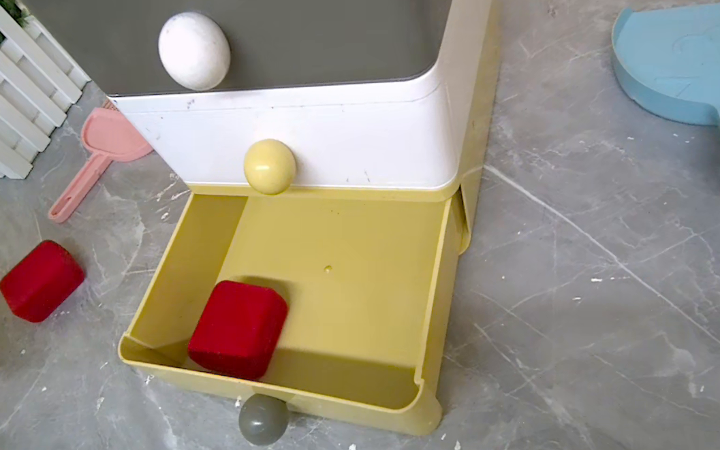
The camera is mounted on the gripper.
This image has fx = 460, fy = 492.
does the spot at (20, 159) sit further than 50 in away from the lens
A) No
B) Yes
A) No
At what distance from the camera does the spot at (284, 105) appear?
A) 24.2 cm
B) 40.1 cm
A) 24.2 cm
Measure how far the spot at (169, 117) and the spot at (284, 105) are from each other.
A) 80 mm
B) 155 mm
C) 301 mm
A) 80 mm
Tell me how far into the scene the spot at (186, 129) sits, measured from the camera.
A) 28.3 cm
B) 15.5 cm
A) 28.3 cm
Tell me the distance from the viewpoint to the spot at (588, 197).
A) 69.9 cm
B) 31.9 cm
B) 31.9 cm
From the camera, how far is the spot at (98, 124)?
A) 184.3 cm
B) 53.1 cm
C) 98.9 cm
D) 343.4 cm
B) 53.1 cm
